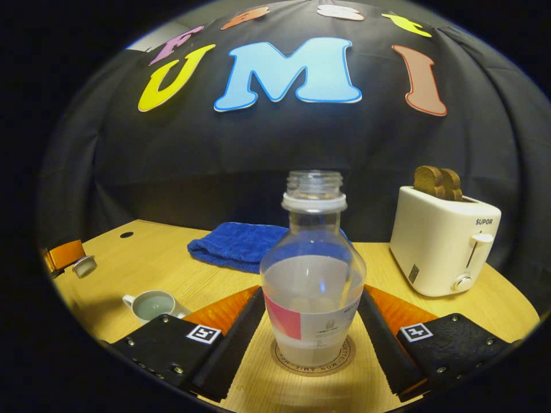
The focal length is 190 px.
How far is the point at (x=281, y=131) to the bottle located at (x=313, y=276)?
Approximately 359 millimetres.
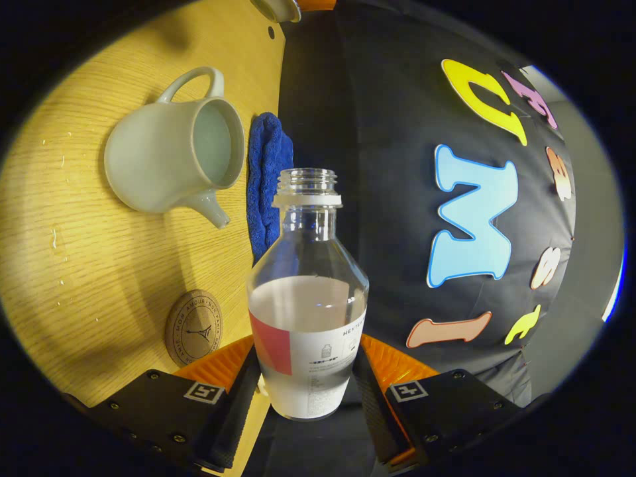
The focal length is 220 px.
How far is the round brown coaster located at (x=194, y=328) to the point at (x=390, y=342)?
Approximately 511 millimetres.
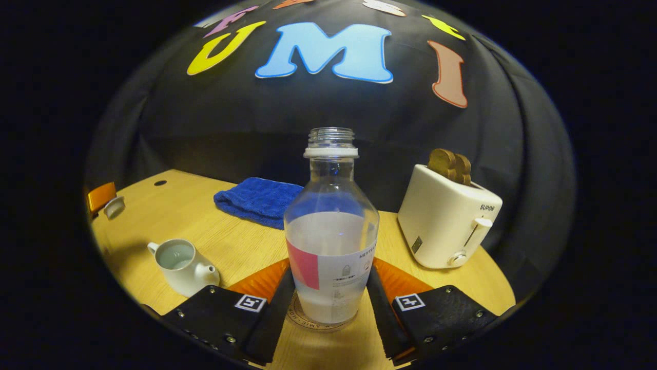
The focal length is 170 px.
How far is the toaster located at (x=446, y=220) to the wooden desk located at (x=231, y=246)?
Approximately 325 millimetres.
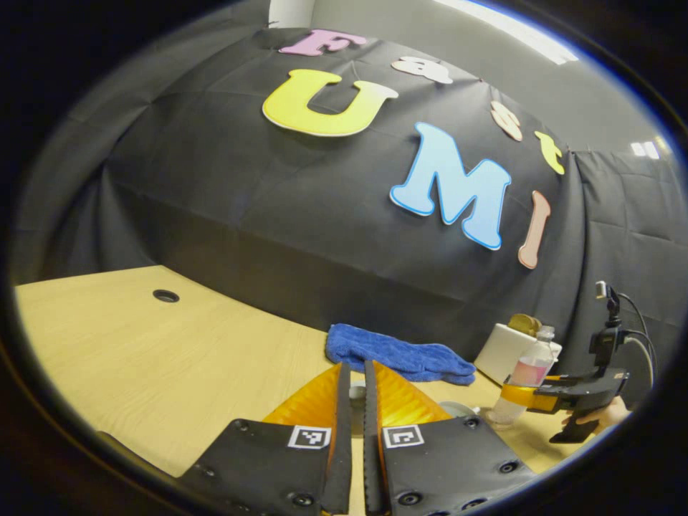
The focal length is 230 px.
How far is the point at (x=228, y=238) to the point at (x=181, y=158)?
Approximately 317 millimetres.
